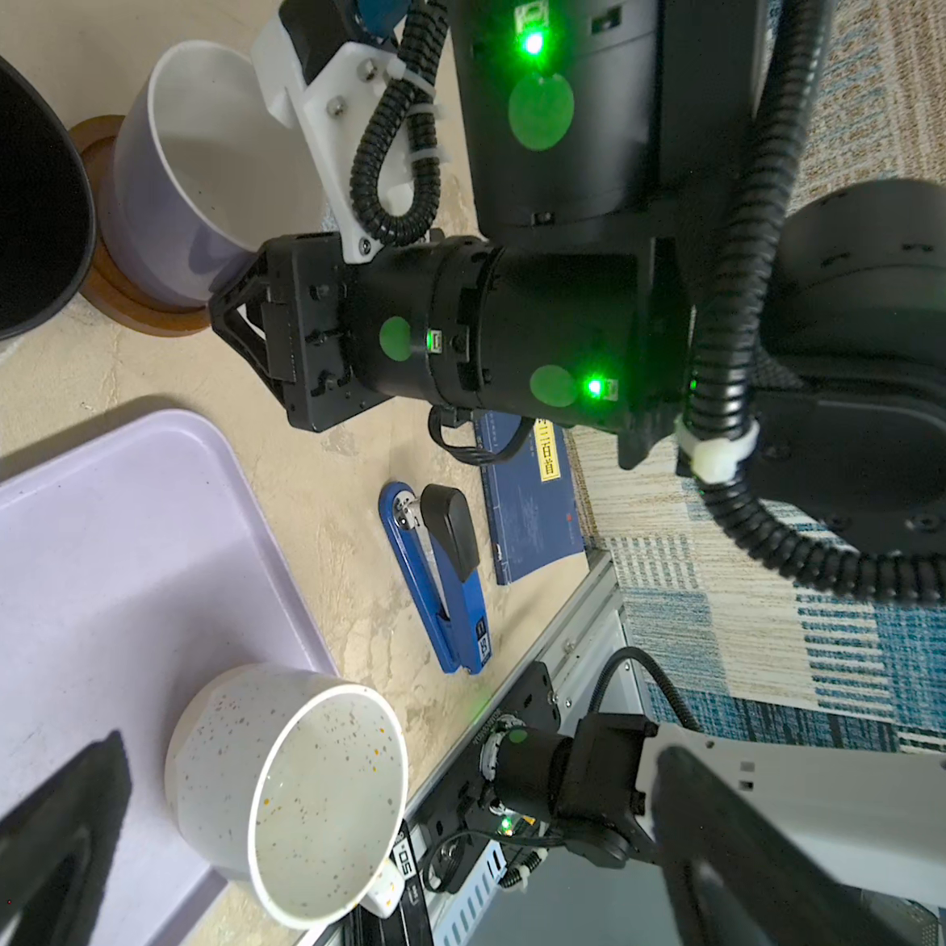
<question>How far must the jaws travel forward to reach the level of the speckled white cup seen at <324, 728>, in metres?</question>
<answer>0.132 metres</answer>
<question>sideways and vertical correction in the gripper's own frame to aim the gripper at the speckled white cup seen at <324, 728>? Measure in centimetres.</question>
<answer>3.6 centimetres left, 15.0 centimetres down</answer>
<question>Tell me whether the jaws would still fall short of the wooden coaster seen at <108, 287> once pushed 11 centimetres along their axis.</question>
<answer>yes</answer>
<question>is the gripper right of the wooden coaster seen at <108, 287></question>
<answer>yes</answer>
